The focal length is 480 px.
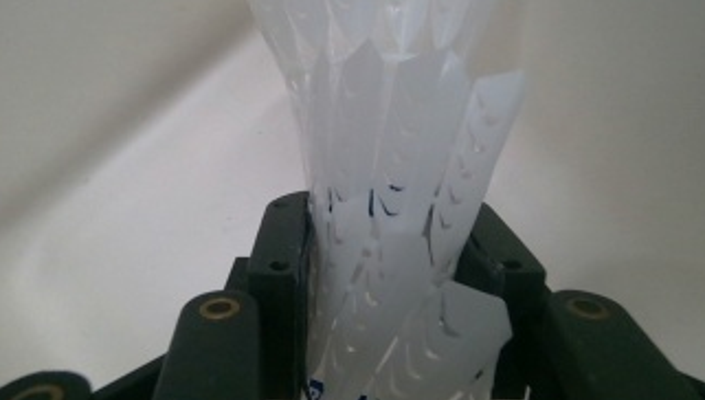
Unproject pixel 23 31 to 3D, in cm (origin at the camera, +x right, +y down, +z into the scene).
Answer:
(-8.9, -4.5, 12.2)

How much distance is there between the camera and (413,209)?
8.0cm

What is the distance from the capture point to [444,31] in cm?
8.8

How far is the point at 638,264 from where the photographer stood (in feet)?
0.522

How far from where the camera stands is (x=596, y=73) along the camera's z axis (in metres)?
0.173

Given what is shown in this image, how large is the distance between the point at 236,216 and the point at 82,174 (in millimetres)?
59

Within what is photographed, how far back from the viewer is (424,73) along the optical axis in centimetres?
7.8

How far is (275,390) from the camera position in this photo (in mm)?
78

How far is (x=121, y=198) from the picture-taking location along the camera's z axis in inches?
6.47

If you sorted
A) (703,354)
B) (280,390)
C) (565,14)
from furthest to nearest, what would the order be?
(565,14)
(703,354)
(280,390)

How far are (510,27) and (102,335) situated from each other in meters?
0.181

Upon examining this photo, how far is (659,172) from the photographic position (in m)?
0.165

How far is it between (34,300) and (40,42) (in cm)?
9.1

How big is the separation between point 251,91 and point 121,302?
87 mm

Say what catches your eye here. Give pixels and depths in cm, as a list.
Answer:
- translucent plastic sleeve (396, 161): 8.0 cm

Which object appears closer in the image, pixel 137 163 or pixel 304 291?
pixel 304 291

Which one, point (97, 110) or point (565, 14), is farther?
point (565, 14)

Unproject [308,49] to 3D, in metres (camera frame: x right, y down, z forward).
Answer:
(-0.008, -0.028, 0.090)
